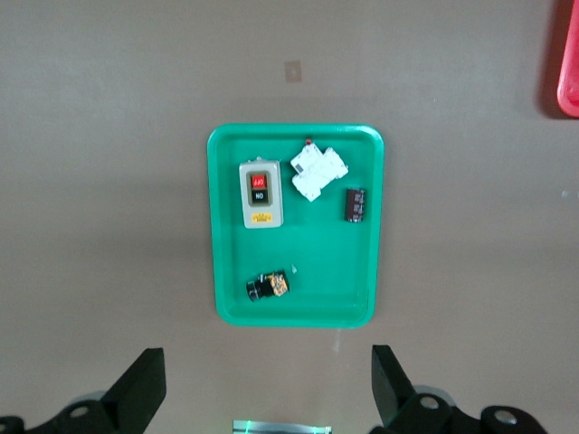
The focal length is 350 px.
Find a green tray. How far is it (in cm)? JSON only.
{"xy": [332, 252], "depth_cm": 58.7}
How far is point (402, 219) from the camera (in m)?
0.57
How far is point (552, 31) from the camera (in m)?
0.50
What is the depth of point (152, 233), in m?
0.59
